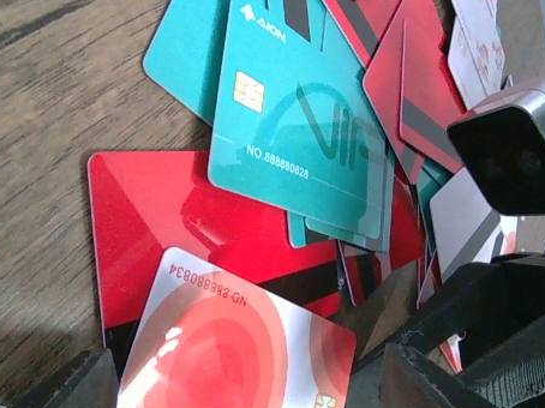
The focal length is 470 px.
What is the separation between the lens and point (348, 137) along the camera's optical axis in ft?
0.54

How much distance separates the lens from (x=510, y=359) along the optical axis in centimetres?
12.6

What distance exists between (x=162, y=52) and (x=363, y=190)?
8.9 cm

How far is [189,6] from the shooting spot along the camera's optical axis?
4.57 inches

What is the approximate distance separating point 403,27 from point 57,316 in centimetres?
17.4

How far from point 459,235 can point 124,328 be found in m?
0.18

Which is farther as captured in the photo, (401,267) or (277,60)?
(401,267)

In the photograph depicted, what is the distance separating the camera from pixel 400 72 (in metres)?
0.19

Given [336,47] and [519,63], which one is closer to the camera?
[336,47]

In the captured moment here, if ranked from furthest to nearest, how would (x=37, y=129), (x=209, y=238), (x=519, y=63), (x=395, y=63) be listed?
(x=519, y=63) > (x=395, y=63) > (x=209, y=238) > (x=37, y=129)

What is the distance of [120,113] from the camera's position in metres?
0.10

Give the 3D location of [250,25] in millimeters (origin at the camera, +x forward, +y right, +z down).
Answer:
(129, -6, -49)

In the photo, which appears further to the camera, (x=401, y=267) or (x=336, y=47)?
(x=401, y=267)

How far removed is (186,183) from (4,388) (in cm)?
5.7

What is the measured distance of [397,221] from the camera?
0.19 metres

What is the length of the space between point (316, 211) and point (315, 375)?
5.1 centimetres

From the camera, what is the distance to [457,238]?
233mm

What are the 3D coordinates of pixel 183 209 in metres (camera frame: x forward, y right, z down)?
(0.112, -0.022, 0.001)

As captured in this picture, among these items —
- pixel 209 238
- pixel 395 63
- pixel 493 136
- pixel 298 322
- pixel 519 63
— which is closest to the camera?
pixel 209 238

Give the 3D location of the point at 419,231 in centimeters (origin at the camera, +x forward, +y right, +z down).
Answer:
(20.6, 6.3, 1.2)

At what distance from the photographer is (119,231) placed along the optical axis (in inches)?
3.91

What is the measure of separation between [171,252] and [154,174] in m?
0.02

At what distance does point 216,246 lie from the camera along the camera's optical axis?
11.9 cm
